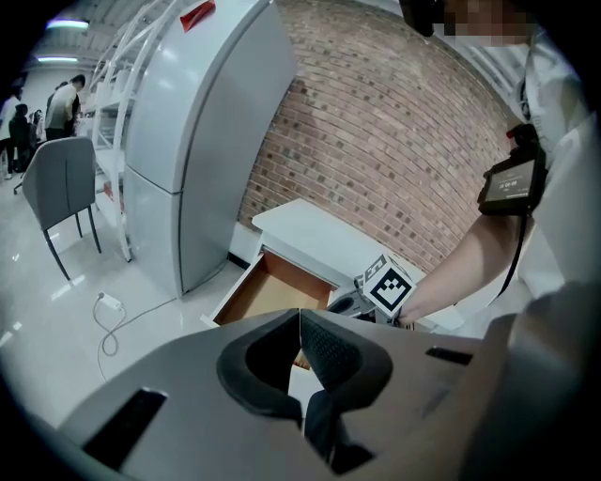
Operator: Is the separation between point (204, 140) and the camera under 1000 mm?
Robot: Yes
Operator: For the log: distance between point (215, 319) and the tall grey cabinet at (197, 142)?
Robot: 565 mm
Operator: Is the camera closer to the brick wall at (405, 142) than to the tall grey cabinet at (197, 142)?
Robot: No
